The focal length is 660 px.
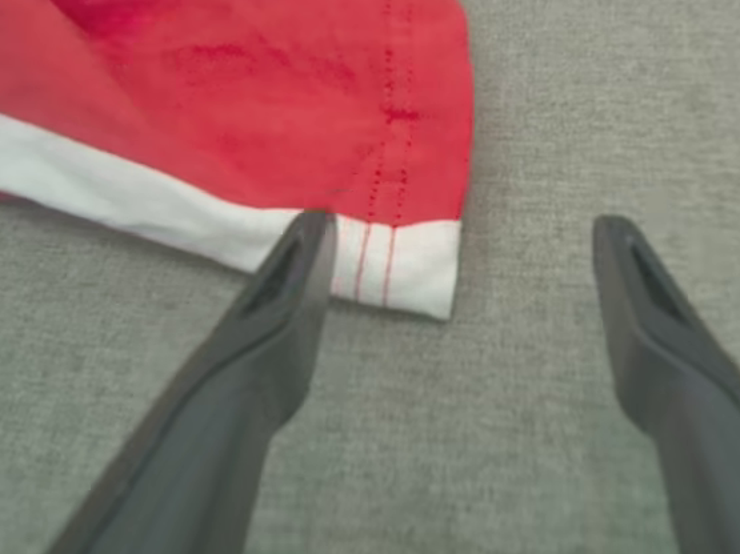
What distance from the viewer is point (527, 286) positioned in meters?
0.118

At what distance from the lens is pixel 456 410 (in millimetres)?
111

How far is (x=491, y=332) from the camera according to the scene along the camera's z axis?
11.5 centimetres

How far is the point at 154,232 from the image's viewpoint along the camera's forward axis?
5.24 inches

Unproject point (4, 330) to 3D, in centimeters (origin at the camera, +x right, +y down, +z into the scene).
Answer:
(-7.2, 1.0, 14.3)

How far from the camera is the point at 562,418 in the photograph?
0.347ft

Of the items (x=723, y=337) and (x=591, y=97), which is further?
(x=591, y=97)

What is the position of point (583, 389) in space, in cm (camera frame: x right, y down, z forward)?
(3.5, 1.9, 10.7)

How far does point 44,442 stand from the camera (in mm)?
129

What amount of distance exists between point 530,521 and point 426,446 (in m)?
0.020

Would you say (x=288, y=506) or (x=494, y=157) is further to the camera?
(x=494, y=157)

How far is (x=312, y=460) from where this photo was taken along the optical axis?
11.4cm

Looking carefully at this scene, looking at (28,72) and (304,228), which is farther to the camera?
(28,72)

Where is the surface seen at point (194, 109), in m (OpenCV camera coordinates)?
(-0.038, -0.037, 0.146)

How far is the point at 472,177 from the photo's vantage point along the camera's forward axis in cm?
13.2

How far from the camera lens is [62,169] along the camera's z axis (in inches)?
5.34

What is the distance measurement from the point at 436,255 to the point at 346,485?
4.0cm

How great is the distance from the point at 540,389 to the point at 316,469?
0.039m

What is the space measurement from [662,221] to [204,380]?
0.085 m

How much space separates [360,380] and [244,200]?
1.56 inches
